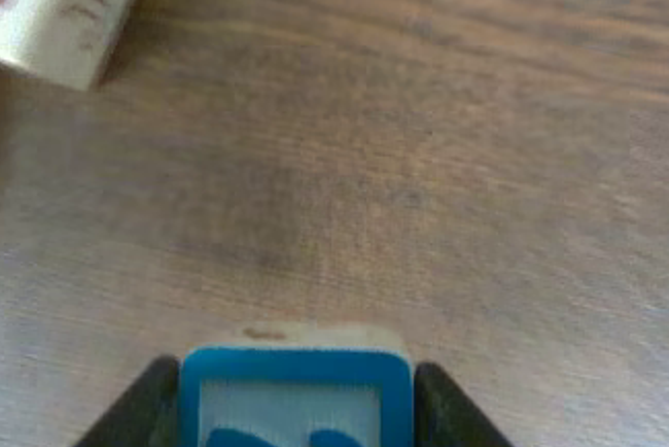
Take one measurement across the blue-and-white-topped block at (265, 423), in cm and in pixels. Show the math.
Physical size ≈ 2.7 cm
Edge pixels: (182, 423), (412, 423)
Apparent size = 412 − 182 = 230 px
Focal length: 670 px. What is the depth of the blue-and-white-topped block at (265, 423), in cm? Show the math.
Depth = focal length × physical size / apparent size = 670 × 2.7 / 230 = 7.9 cm
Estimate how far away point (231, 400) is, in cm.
7.8
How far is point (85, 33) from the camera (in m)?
0.144
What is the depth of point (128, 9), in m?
0.159
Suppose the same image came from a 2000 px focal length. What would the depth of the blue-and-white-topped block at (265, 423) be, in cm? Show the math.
Depth = focal length × physical size / apparent size = 2000 × 2.7 / 230 = 23.5 cm
